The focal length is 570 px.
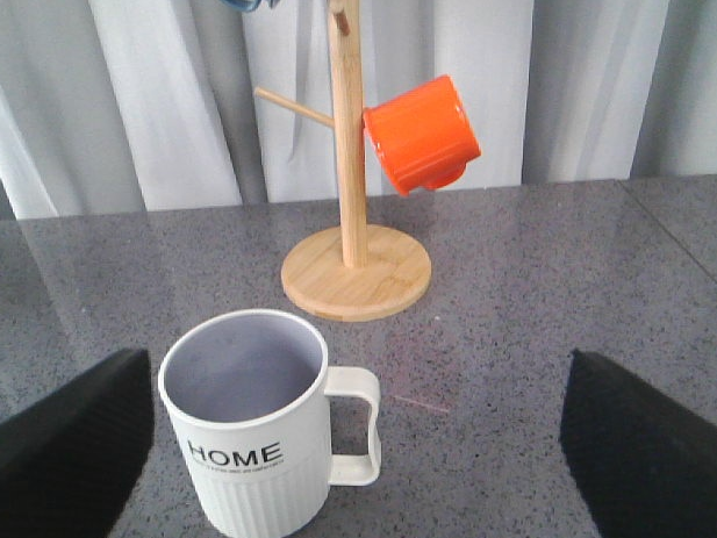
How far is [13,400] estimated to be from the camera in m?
0.406

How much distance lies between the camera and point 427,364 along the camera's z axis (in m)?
0.415

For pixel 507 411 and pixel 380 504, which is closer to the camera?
pixel 380 504

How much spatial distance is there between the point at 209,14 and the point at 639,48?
0.409 m

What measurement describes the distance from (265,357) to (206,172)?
0.329m

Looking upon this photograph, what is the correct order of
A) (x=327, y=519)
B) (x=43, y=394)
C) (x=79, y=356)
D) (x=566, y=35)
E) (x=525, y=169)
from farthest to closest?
(x=525, y=169) > (x=566, y=35) > (x=79, y=356) > (x=43, y=394) > (x=327, y=519)

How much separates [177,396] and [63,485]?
8.52 inches

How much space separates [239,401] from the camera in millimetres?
352

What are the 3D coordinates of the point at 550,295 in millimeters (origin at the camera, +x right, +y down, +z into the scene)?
(157, 22, 472)

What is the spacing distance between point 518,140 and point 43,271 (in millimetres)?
481

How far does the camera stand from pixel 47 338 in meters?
0.457

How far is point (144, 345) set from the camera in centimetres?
44.6

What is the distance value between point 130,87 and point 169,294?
0.215 m

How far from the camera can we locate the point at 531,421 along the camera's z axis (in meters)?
0.370

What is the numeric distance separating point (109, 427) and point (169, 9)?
0.496 m

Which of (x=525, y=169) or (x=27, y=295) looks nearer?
(x=27, y=295)

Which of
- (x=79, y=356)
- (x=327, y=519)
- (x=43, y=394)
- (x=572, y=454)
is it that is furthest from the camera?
(x=79, y=356)

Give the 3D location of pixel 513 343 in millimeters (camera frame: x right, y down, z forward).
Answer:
(115, 55, 429)

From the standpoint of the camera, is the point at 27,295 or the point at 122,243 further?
the point at 122,243

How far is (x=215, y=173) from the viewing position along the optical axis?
0.606 meters

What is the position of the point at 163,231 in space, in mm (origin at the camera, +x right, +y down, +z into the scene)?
(-199, -38, 585)

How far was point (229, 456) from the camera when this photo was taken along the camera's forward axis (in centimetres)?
26.8

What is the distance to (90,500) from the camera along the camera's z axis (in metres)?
0.094
